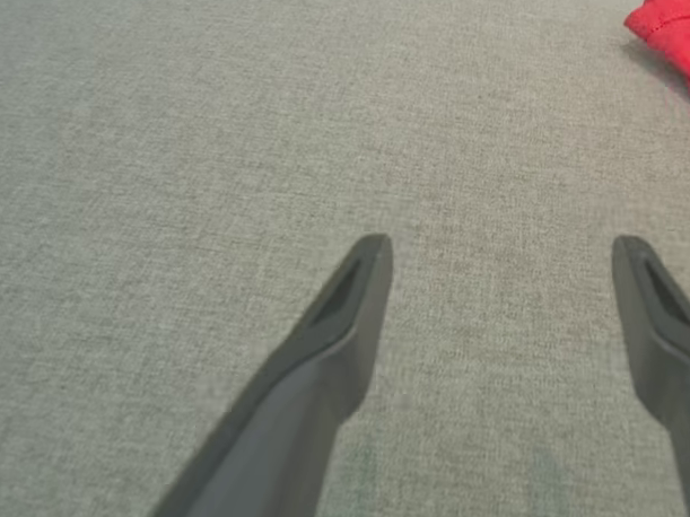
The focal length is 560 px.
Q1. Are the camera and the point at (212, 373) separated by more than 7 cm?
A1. yes

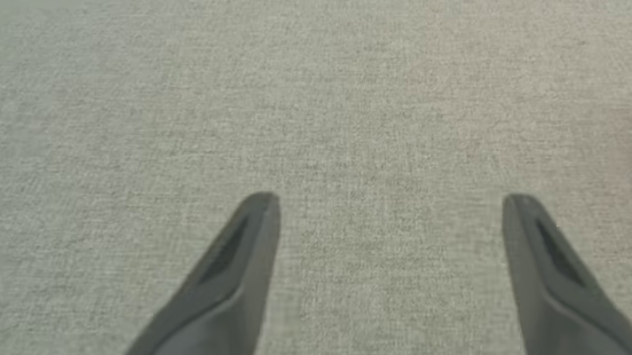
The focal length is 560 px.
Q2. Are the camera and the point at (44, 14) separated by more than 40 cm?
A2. no

